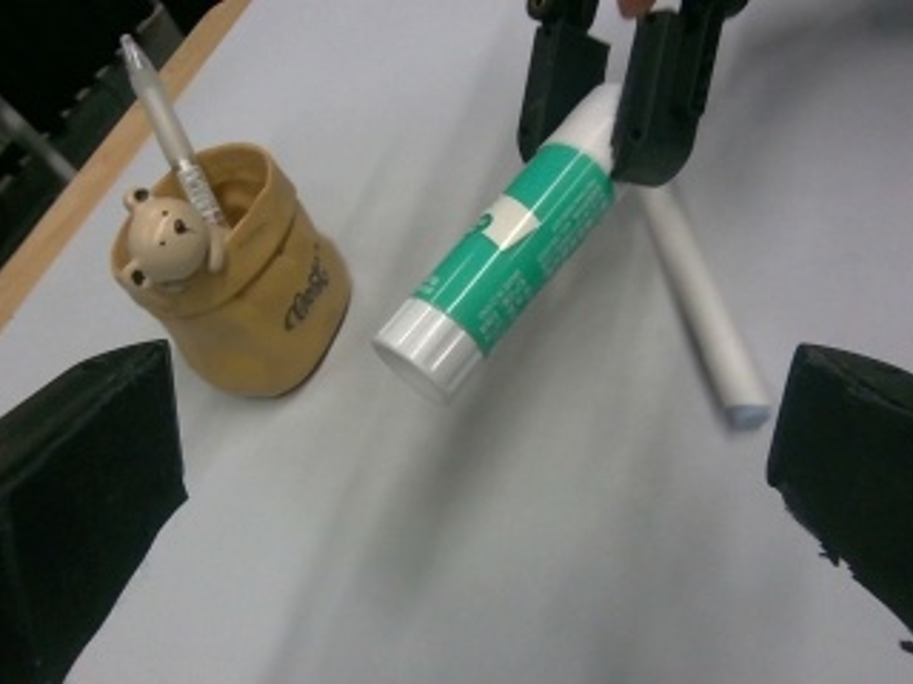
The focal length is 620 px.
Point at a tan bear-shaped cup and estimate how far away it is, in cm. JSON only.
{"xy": [246, 300], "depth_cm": 23.4}
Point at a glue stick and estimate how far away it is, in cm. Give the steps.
Position in the image: (449, 326)
Opposite edges: (403, 378), (608, 141)
Size in the image = sqrt((608 - 403)^2 + (378 - 141)^2) = 313 px
True size ≈ 8.0 cm
Distance = focal length * true size / size in the image = 620 * 8.0 / 313 = 15.8 cm
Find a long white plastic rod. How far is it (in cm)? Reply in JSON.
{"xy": [737, 383], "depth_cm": 19.5}
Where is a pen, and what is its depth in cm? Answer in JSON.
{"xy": [146, 78], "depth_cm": 25.0}
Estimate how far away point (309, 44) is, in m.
0.46
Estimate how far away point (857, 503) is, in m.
0.07
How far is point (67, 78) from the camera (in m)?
2.11
